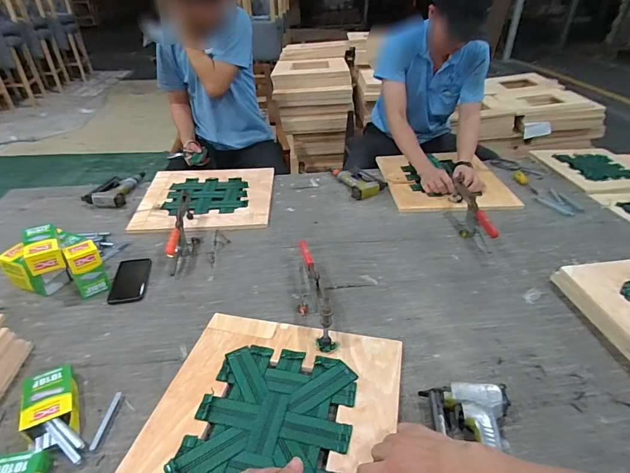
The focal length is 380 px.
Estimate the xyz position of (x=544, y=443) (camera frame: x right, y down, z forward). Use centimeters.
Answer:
(36.4, 32.9, 60.4)

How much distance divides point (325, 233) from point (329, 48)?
1.743 m

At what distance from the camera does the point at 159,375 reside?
72.3cm

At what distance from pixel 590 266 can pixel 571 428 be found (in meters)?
0.407

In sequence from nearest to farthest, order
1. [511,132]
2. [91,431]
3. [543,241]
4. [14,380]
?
[91,431] → [14,380] → [543,241] → [511,132]

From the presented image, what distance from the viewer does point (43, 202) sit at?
125.7 cm

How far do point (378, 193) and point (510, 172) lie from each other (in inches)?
20.44

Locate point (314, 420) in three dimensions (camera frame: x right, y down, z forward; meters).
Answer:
(0.000, 0.304, 0.631)

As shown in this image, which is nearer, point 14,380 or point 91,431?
point 91,431

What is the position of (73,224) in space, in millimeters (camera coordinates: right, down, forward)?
(-747, -36, 1180)

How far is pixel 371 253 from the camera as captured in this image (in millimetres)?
1040

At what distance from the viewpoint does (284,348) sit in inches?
29.80

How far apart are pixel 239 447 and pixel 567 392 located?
581mm

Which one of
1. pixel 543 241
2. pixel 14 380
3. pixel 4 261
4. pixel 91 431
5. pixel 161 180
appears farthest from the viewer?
pixel 161 180

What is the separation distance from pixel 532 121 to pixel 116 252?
7.504ft

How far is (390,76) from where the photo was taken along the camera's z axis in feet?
4.631

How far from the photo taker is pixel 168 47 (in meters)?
1.503

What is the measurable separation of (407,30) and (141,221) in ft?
3.765

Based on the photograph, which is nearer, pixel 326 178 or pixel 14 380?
pixel 14 380

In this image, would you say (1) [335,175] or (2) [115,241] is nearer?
(2) [115,241]

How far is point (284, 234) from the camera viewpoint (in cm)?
110.1

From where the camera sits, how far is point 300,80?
2172 mm

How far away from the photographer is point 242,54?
4.749ft
